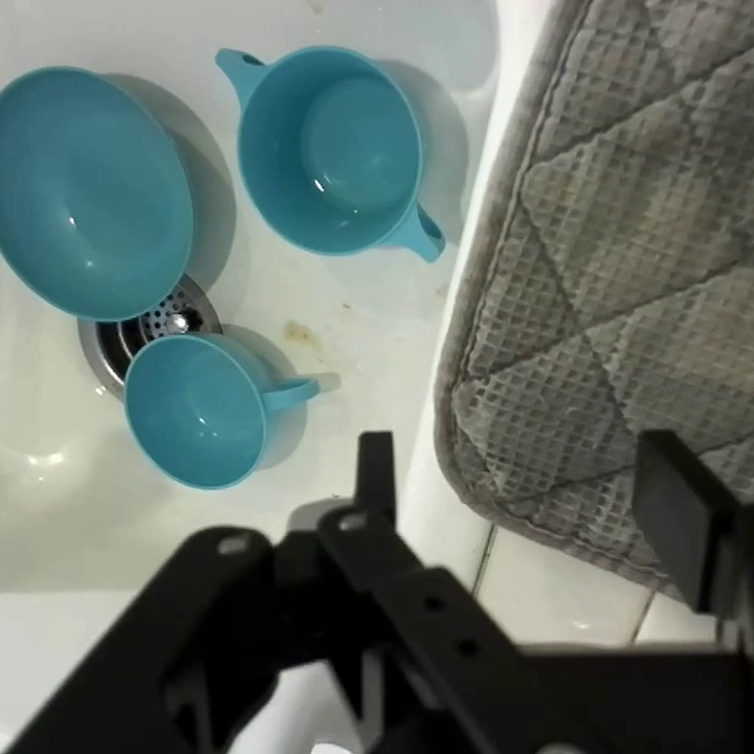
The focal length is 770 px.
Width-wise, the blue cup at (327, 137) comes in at 9.4 centimeters.
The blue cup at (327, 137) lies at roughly 41.2 centimeters from the camera.
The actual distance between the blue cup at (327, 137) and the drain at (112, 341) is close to 21.3 centimeters.
